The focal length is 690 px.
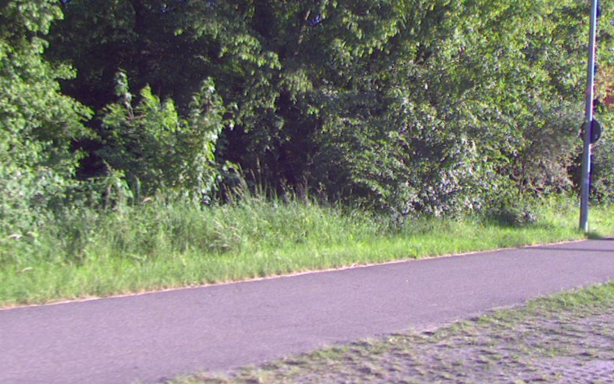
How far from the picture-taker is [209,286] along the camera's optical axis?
8.32m

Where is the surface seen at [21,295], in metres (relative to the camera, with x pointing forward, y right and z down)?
(7.04, -2.97, 1.04)

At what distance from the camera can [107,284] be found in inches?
306

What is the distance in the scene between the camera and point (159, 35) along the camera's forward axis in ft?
58.9

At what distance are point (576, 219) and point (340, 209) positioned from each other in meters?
8.19

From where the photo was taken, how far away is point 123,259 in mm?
9006

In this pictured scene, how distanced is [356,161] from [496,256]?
2957mm

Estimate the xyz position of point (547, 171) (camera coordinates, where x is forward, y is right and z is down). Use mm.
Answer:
(17957, 6055, -498)

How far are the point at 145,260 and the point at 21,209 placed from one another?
1732 millimetres

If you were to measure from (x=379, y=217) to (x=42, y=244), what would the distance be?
271 inches

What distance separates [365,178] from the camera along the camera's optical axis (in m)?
12.9

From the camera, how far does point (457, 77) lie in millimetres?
14657

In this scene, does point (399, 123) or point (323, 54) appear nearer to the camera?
point (399, 123)

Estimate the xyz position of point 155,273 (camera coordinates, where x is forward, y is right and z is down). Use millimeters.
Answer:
(8390, -1869, 964)

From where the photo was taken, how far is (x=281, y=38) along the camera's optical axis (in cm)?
1695

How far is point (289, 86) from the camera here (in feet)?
50.4

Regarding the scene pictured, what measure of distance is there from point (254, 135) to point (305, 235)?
5.14 meters

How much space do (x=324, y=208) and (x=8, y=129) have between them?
564cm

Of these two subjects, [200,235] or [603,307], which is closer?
[603,307]

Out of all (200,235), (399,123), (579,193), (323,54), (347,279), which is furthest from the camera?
(579,193)

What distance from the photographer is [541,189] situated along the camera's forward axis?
72.8 feet

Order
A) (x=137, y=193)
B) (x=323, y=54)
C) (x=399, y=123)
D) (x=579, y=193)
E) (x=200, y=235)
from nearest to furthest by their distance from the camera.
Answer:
(x=200, y=235), (x=137, y=193), (x=399, y=123), (x=323, y=54), (x=579, y=193)

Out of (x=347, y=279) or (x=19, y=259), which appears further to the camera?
(x=347, y=279)
